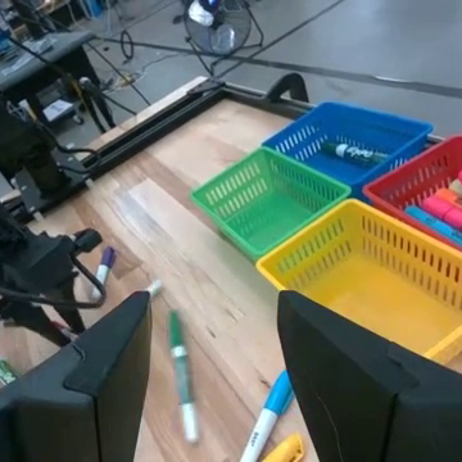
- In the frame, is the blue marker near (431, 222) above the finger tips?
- Yes
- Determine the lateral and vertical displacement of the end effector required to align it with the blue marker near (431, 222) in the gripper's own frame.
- 22.3 cm to the right; 6.7 cm down
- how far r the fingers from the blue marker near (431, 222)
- About 34.8 cm
